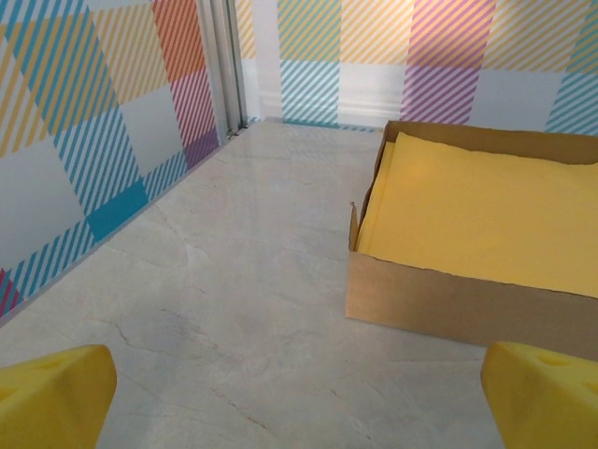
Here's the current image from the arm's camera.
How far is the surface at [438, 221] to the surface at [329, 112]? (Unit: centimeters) 31.9
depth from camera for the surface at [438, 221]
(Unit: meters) 0.270
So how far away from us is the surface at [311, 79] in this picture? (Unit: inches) 20.5
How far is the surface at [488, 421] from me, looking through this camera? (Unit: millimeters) 183
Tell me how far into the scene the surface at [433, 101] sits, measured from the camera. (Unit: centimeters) 47.9
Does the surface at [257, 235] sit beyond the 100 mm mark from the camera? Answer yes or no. yes
